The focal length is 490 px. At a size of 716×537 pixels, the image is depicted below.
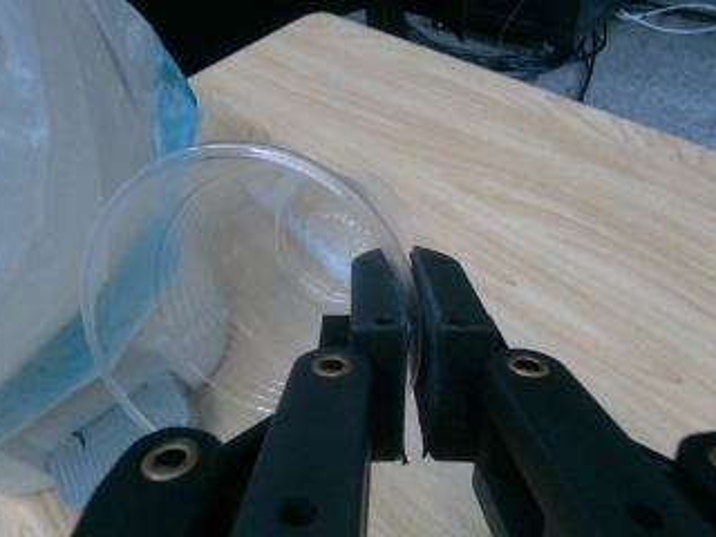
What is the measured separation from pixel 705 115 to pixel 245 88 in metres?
1.322

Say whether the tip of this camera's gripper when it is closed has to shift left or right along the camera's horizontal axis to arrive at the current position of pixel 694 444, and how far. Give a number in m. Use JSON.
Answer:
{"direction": "right", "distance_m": 0.033}

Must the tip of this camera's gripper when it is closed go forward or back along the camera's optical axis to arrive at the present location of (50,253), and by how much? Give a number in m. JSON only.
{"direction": "forward", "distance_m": 0.036}

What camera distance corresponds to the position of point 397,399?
0.081 meters

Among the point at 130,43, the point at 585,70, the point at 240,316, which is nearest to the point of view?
the point at 240,316

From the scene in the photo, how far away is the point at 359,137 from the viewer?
41.6cm

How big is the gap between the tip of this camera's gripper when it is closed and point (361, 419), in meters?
0.053

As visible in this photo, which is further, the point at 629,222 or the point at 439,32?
the point at 439,32

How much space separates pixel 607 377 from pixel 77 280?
9.89 inches

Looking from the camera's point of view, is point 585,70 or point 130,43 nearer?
point 130,43

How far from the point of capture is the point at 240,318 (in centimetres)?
18.0

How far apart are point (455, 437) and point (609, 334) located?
226 mm

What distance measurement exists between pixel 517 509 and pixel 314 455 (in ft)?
0.105

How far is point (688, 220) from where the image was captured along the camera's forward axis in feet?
1.037

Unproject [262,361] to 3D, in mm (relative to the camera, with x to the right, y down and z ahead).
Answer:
(-35, 34, 179)

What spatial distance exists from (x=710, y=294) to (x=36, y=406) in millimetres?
347

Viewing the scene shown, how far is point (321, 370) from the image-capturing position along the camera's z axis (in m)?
0.072

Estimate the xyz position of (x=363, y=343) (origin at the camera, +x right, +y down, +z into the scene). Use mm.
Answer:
(1, 12, 79)

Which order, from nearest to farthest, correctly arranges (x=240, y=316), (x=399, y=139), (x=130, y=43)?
(x=240, y=316) → (x=130, y=43) → (x=399, y=139)

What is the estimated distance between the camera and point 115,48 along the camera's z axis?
0.184 m

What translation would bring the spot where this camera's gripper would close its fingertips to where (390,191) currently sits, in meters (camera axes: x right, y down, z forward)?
(0.017, -0.064, 0.254)

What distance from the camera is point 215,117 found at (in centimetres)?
46.4

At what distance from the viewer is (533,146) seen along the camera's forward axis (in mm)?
381

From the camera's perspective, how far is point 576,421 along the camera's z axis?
60 millimetres

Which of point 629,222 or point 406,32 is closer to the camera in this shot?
point 629,222

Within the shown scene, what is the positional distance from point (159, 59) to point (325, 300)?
0.509 feet

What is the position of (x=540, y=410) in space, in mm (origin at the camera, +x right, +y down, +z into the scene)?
(23, 18, 62)
